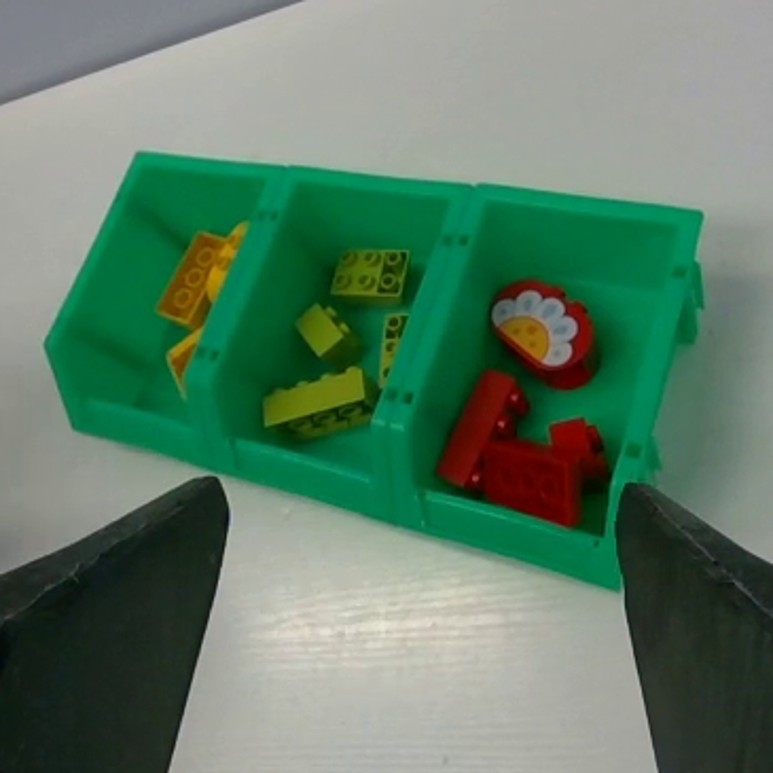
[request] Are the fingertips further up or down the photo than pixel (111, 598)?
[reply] up
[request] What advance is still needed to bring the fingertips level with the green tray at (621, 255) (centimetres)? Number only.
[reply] 25.0
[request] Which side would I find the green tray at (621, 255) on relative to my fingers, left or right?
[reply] right
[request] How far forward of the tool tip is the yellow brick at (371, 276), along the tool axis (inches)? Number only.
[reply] 11.6
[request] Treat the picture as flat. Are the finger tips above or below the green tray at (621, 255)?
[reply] below
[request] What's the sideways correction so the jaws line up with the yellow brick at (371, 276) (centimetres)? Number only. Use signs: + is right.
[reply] -4.3
